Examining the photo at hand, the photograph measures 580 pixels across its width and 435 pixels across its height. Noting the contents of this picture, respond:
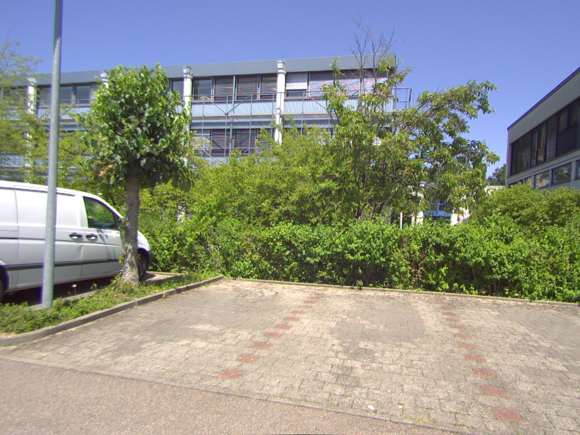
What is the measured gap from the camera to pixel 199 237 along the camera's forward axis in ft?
31.3

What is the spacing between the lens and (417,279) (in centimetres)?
795

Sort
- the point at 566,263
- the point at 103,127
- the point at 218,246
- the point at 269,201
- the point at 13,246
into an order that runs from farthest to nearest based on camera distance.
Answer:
the point at 269,201 → the point at 218,246 → the point at 566,263 → the point at 103,127 → the point at 13,246

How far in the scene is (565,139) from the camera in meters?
18.7

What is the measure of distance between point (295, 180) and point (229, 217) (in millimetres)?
2583

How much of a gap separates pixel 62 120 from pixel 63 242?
23.1 metres

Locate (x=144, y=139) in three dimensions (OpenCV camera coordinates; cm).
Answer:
(-240, -124, 603)

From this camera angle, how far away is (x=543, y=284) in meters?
6.91

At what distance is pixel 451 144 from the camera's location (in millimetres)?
10731

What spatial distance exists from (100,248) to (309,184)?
15.6 feet

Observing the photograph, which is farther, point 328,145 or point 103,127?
point 328,145

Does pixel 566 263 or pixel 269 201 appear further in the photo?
pixel 269 201

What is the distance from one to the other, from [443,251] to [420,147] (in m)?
4.20

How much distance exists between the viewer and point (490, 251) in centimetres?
704

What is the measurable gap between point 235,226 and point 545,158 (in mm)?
20866

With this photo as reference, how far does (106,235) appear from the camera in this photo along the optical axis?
726 centimetres

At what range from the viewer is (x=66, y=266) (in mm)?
6378

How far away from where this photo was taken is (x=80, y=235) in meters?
6.64

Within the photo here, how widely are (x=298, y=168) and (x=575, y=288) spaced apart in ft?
20.7

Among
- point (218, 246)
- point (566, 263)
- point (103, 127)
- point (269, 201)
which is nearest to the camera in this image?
point (103, 127)

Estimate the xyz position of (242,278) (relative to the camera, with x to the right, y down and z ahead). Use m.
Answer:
(-1.11, 1.38, 8.39)

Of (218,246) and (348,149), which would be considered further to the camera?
(218,246)

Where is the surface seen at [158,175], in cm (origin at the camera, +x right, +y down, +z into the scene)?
(-230, -70, 637)
